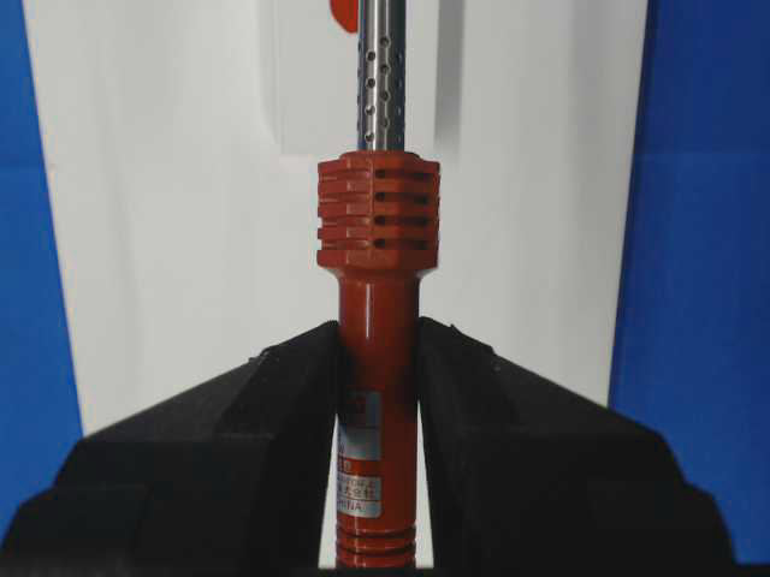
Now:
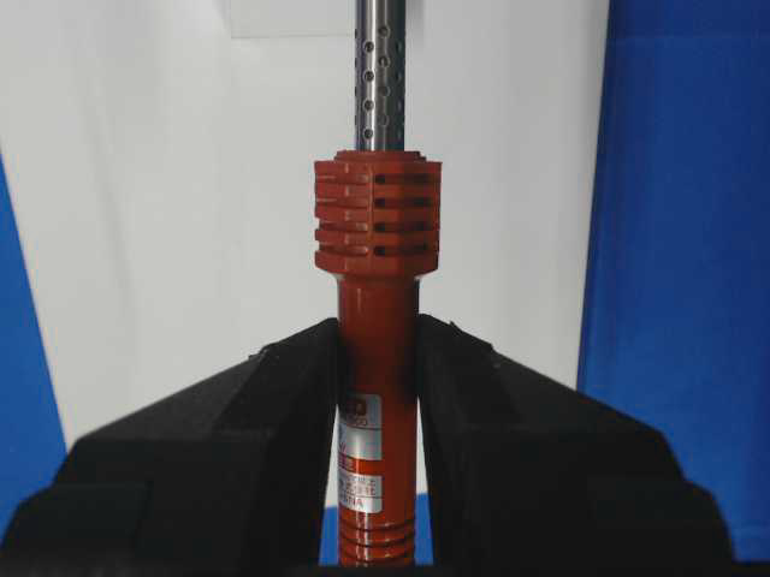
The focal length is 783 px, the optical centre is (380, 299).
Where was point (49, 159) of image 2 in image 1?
[100, 241]
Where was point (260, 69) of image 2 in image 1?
[304, 162]
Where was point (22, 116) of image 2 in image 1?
[77, 201]
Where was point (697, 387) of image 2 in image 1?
[719, 475]
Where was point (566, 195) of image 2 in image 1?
[593, 287]
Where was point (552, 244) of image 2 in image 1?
[579, 333]
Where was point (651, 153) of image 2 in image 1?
[677, 248]
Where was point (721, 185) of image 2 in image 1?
[745, 280]
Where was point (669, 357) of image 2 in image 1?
[692, 445]
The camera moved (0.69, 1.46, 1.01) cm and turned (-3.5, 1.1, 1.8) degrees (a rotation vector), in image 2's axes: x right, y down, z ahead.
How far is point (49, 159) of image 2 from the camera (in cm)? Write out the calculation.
Match in image 1: (100, 241)
Lens distortion: small
Corrected for the turn = (100, 241) rotated by (3.5, -1.1, -1.8) degrees = (79, 201)
Disparity in y = 201 - 159 = 42 px
Pixels from centre = 201 - 299 = -98 px
Depth = (focal length * move down - pixels from centre * move ahead) / disparity = (783 * 1.46 - (-98) * 1.01) / 42 = (1143.18 - (-98.98)) / 42 = 1242.16 / 42 = 29.6 cm
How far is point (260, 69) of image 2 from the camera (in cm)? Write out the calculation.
Match in image 1: (304, 162)
Lens distortion: small
Corrected for the turn = (304, 162) rotated by (3.5, -1.1, -1.8) degrees = (283, 115)
Disparity in y = 115 - 69 = 46 px
Pixels from centre = 115 - 299 = -184 px
Depth = (focal length * move down - pixels from centre * move ahead) / disparity = (783 * 1.46 - (-184) * 1.01) / 46 = (1143.18 - (-185.84)) / 46 = 1329.02 / 46 = 28.9 cm
